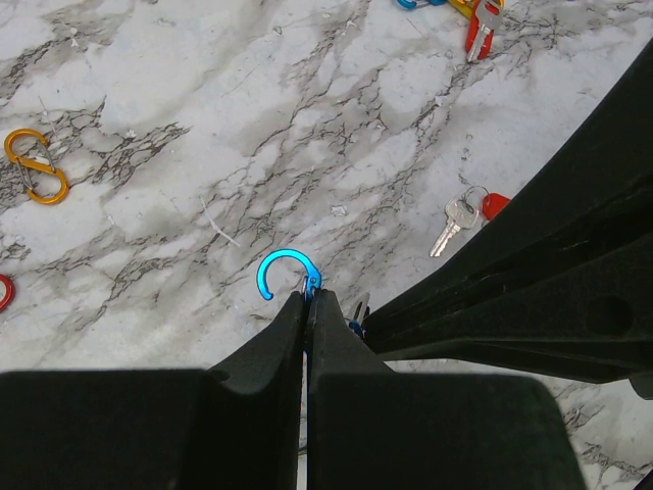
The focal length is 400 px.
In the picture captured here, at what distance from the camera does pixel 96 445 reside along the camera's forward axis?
0.098 feet

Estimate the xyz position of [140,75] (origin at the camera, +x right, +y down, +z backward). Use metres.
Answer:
(-0.130, -0.120, -0.272)

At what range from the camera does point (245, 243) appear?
26.2 cm

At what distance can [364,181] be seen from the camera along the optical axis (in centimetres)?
28.5

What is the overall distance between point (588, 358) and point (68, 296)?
26.2cm

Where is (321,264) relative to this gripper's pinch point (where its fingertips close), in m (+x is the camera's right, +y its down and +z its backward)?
(0.002, -0.009, -0.120)

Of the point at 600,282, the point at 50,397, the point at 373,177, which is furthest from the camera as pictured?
the point at 373,177

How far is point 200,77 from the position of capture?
279 mm

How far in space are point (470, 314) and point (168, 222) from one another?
8.26 inches

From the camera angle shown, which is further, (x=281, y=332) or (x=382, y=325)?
(x=382, y=325)

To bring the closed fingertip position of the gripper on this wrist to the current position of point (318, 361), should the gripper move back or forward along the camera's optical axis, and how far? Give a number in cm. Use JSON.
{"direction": "back", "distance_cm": 6.8}

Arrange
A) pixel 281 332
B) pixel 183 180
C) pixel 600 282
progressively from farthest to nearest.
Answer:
pixel 183 180
pixel 281 332
pixel 600 282

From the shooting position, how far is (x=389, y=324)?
12.8cm

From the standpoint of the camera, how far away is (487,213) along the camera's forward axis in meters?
0.294

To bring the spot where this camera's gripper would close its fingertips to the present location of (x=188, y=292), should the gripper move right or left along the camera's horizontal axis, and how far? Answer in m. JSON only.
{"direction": "left", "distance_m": 0.082}

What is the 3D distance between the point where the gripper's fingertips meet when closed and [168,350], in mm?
137

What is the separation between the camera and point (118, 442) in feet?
0.099

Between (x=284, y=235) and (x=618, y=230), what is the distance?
20.9cm

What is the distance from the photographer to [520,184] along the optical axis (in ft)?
1.010

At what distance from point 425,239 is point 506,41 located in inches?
7.54

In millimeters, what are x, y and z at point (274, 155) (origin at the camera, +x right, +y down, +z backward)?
(-38, -66, -277)

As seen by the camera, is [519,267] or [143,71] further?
[143,71]

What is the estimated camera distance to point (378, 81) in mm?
303

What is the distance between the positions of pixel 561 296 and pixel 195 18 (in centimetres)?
30.6

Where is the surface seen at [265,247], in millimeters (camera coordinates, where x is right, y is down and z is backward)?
(-42, -2, -264)

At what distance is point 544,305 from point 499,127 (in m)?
0.265
